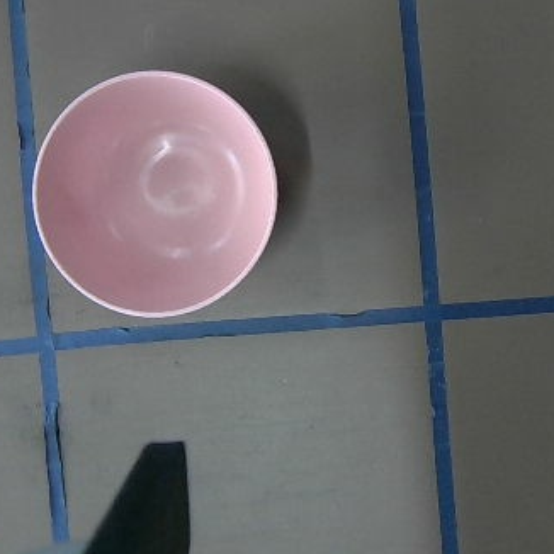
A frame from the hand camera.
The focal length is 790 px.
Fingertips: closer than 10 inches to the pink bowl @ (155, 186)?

no

